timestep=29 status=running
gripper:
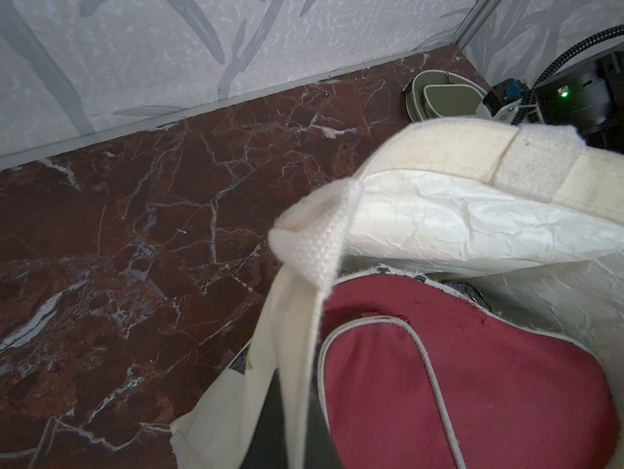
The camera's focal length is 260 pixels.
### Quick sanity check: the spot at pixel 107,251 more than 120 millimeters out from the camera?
Yes

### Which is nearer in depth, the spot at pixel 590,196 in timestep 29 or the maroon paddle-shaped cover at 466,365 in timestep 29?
The spot at pixel 590,196 in timestep 29

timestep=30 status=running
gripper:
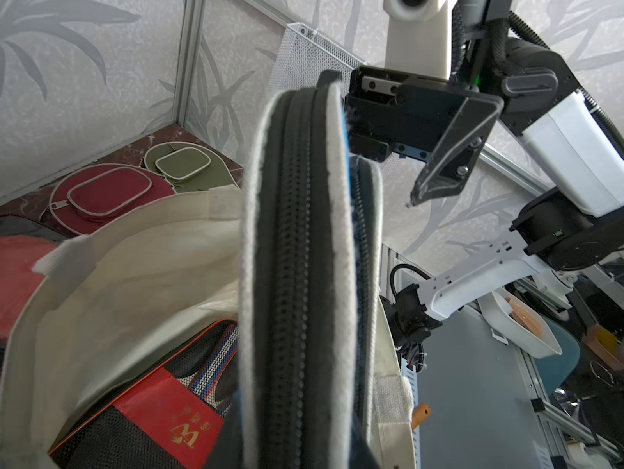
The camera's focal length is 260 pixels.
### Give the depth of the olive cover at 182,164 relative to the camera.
626 millimeters

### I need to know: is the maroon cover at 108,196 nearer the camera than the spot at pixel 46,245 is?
No

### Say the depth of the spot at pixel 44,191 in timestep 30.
446 millimeters

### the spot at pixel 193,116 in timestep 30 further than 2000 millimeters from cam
No

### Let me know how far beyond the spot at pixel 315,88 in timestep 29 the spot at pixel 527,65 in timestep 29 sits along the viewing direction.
136 millimeters

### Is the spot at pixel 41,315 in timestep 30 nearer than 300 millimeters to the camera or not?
Yes

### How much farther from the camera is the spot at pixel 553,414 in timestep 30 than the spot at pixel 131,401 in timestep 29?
464 millimeters

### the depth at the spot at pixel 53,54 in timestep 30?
400 millimeters

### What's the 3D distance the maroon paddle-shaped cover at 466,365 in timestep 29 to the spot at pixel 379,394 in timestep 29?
81 millimeters

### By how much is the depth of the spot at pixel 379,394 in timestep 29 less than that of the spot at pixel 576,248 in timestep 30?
191 millimeters

